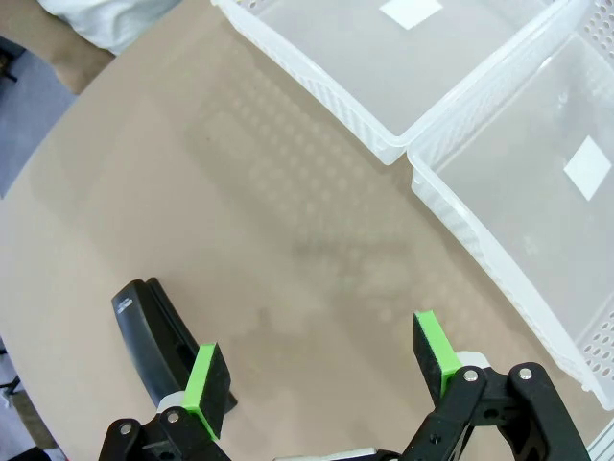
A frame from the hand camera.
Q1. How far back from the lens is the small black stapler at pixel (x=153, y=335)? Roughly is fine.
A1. Maybe 21cm.

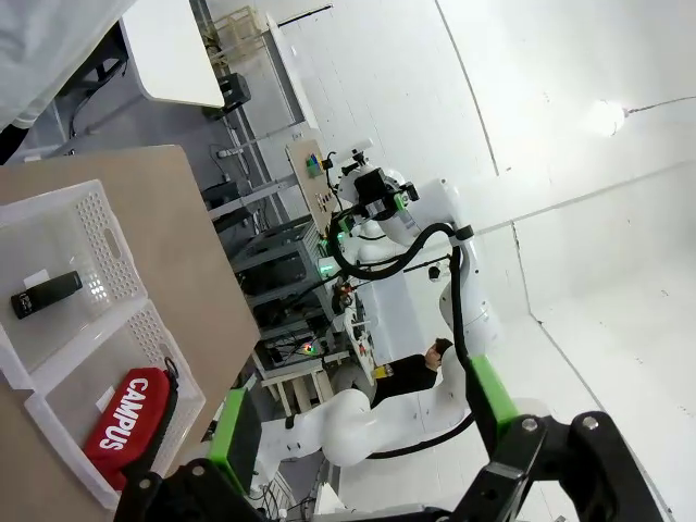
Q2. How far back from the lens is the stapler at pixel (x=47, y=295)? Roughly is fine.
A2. Maybe 41cm.

